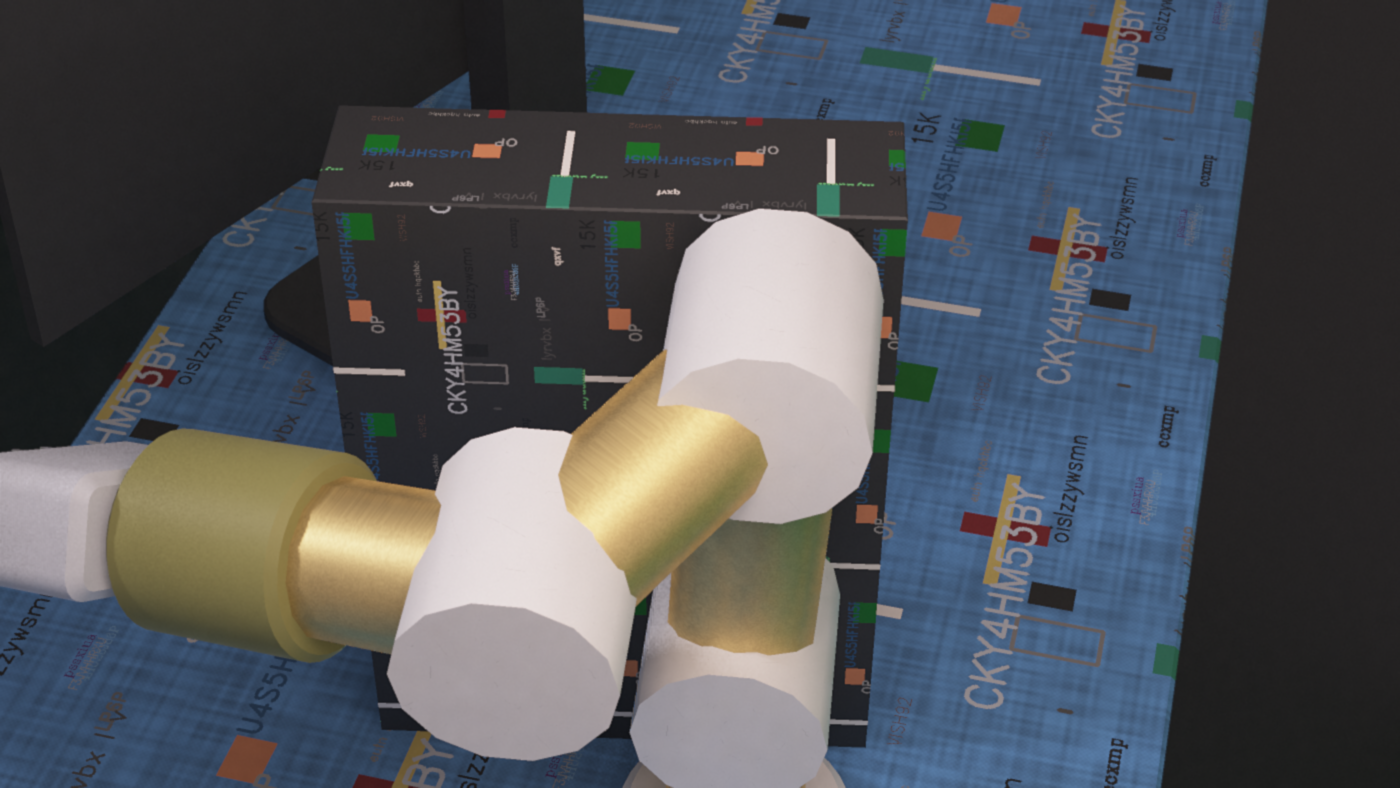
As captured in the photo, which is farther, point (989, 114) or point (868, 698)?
point (989, 114)

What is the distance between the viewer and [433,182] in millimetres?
795

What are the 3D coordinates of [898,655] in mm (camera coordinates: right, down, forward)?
(86, 113, 1004)

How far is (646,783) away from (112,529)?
26.0cm

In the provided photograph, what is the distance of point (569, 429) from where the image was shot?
85.2 centimetres

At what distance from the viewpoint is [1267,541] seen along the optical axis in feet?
7.608

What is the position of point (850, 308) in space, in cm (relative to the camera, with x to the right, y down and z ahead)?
(4.8, -2.7, 73.1)

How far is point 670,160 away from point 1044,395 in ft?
1.250

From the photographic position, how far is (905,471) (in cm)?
109.1

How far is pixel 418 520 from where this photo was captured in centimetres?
70.9

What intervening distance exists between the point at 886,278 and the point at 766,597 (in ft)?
0.386

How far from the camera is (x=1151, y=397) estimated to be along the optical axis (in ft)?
3.710

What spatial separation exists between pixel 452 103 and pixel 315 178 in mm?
100

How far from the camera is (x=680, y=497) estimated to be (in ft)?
2.316

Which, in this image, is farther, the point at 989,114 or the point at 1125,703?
the point at 989,114

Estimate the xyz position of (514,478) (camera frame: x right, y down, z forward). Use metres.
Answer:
(-0.056, 0.026, 0.703)

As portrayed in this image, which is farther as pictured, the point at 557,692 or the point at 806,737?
the point at 806,737

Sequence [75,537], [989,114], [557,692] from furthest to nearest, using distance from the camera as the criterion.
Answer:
[989,114] → [75,537] → [557,692]

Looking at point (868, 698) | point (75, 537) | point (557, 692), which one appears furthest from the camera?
point (868, 698)

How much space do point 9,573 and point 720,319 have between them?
24.5 centimetres

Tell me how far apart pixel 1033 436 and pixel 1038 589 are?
10.2cm

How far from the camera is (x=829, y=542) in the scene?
88.5 centimetres

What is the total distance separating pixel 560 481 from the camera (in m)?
0.703
